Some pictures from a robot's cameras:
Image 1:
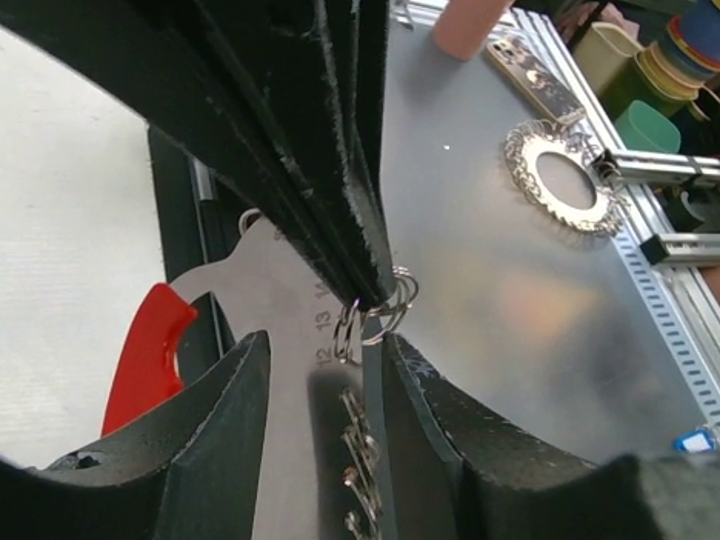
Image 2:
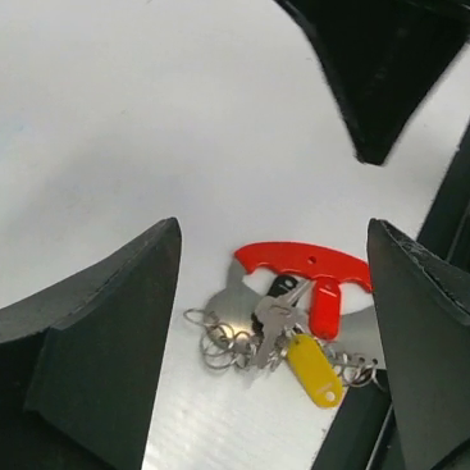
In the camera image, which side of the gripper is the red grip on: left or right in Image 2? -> right
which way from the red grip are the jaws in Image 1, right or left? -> right
